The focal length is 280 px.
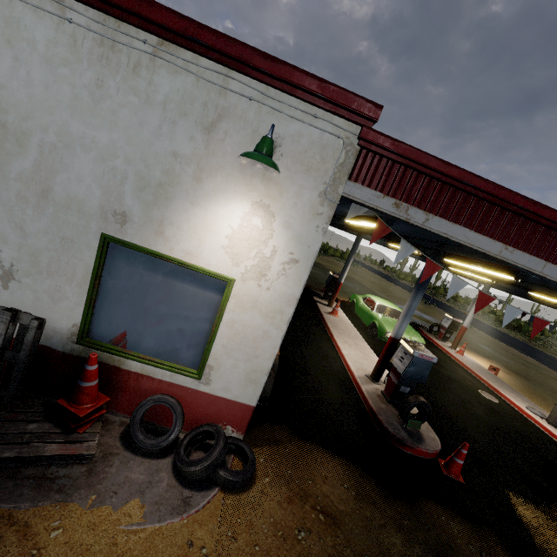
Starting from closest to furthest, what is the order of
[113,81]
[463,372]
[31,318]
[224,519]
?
[113,81], [224,519], [31,318], [463,372]

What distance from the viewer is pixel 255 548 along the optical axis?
10.2 ft

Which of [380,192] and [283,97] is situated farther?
[380,192]

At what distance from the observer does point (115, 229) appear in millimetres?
3453

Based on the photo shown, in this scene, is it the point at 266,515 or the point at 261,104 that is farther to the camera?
the point at 266,515

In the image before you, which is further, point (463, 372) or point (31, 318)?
point (463, 372)

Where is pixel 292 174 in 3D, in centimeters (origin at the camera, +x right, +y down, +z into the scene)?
(17, -127, 339)

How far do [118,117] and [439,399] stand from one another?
1049 cm

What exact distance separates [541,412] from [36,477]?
47.4ft

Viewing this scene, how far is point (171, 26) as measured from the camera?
9.55ft

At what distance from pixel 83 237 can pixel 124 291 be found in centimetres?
82

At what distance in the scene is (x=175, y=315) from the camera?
3.81 meters

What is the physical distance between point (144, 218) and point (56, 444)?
2844 millimetres

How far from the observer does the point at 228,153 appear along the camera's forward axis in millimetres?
3305

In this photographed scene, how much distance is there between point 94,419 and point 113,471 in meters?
0.73

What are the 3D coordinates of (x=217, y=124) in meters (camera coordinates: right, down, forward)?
(-0.71, -1.78, 3.23)

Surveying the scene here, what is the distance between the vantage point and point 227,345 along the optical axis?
389cm

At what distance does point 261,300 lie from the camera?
3754 mm

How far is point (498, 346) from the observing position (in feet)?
69.5

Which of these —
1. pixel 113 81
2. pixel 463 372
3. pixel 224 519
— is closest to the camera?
pixel 113 81

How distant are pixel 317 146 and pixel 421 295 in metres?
5.43

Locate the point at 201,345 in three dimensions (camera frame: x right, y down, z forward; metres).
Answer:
(-1.09, 0.94, 3.93)

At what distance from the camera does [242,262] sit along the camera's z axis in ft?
11.9
